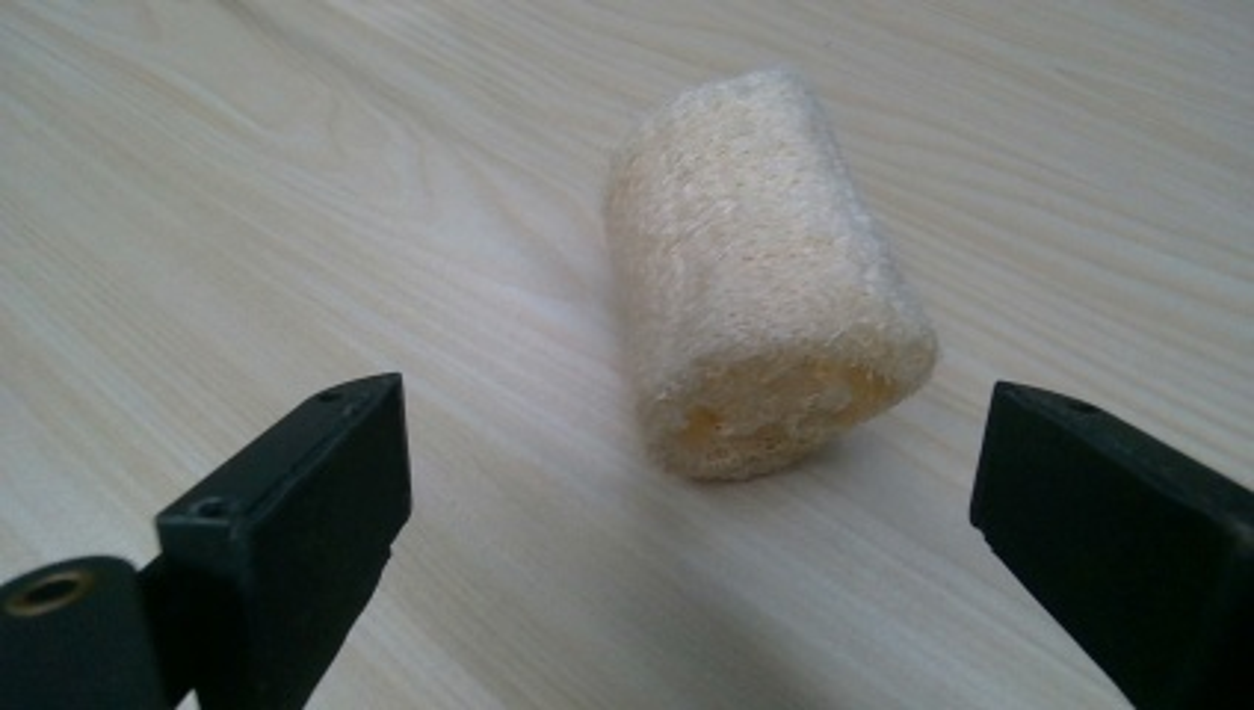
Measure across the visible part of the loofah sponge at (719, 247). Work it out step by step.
True size ≈ 8.3 cm
Opposite edges: (653, 117), (819, 444)
Size in pixels = sqrt((819 - 653)^2 + (444 - 117)^2) = 367 px
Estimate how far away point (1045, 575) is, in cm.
8.0
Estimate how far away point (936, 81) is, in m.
0.244
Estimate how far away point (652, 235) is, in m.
0.138
